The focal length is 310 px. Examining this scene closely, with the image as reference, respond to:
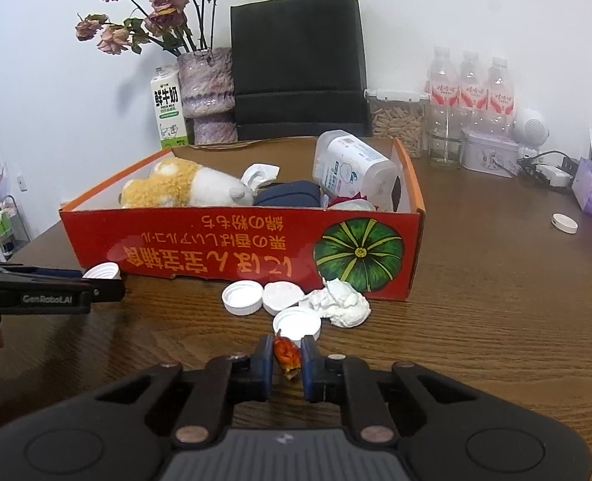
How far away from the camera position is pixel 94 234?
9.89 inches

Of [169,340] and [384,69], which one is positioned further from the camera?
[384,69]

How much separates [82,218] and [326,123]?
1.478 feet

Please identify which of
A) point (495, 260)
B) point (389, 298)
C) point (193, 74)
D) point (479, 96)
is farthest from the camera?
point (193, 74)

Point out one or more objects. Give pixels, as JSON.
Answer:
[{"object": "water bottles", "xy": [472, 91]}]

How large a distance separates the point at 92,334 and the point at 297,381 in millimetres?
166

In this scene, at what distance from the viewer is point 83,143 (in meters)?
0.906

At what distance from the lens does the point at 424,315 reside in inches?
8.03

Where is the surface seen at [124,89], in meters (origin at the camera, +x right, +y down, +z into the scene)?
(-0.507, -0.467, 0.762)

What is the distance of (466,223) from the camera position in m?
0.319

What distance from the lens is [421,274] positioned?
0.245m

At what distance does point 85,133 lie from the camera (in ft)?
2.888

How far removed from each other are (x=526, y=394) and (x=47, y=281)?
298mm

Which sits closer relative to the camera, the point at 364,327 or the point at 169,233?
the point at 364,327

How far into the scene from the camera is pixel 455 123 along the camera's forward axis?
0.497 metres

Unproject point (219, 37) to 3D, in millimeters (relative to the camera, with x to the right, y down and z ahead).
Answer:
(-177, -491, 622)

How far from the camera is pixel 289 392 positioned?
0.523 ft

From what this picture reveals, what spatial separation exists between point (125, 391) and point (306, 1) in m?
0.623
